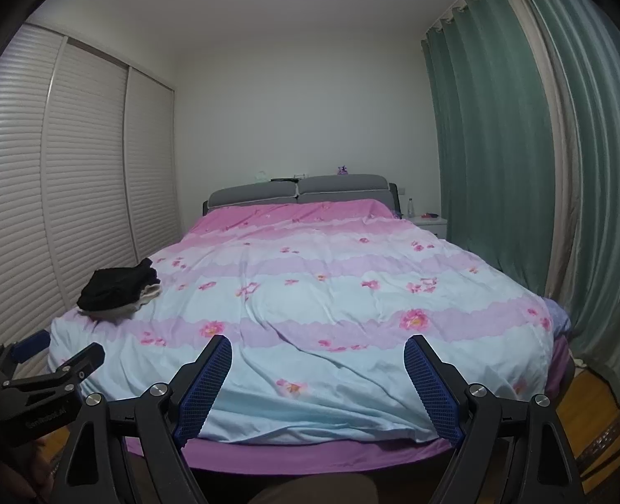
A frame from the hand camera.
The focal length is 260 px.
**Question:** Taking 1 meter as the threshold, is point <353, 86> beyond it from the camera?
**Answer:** Yes

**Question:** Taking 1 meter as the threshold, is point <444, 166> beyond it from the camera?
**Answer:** Yes

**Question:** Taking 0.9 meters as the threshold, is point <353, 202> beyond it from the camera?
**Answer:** Yes

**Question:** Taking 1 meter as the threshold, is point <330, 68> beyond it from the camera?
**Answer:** Yes

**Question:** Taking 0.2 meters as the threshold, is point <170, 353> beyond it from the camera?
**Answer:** Yes

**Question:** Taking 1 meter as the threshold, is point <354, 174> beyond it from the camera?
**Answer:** Yes

